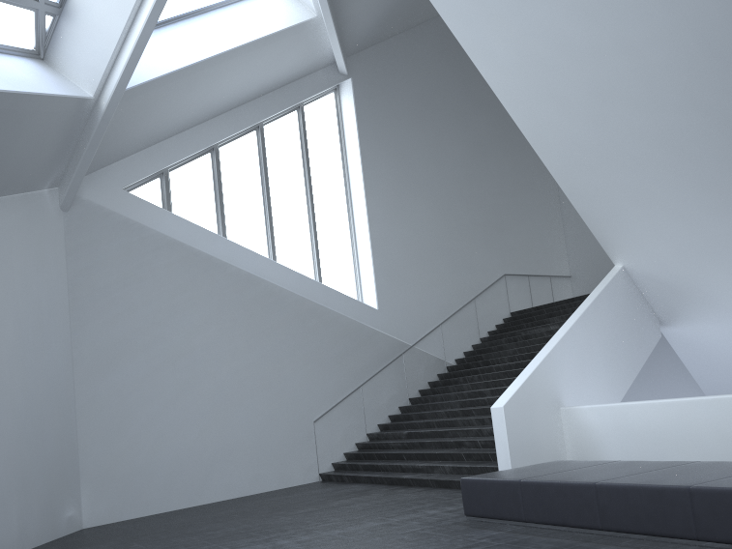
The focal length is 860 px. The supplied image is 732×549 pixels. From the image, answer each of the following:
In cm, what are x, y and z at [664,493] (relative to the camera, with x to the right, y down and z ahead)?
(254, 186, 718)

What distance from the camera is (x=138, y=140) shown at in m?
16.6

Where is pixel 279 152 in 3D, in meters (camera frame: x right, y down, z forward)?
(-2.01, -2.87, 20.23)

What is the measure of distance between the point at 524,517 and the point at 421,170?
14.7 meters

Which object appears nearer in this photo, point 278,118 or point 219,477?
point 219,477

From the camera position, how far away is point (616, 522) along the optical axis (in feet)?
25.2

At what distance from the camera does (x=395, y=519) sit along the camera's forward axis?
11270 mm

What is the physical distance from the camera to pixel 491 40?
13.4 metres

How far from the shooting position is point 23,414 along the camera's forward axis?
13311 mm

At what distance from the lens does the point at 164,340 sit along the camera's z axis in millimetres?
16594

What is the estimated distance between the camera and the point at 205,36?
16.6 meters

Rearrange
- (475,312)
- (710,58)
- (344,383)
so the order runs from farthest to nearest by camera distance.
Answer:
(475,312)
(344,383)
(710,58)

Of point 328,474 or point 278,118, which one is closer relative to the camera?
point 328,474

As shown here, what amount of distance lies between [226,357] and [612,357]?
763cm

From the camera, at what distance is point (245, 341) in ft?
58.6

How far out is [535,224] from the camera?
25.8 meters

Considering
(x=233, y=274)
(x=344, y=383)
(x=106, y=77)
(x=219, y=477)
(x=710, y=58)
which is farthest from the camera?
(x=344, y=383)

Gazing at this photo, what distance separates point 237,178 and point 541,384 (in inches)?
348

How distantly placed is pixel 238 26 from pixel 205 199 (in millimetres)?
3717

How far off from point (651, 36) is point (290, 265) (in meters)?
10.7

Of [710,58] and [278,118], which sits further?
[278,118]

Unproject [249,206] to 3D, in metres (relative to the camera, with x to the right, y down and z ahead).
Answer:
(-2.59, -1.53, 19.35)

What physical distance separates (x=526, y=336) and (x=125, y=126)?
34.4 feet
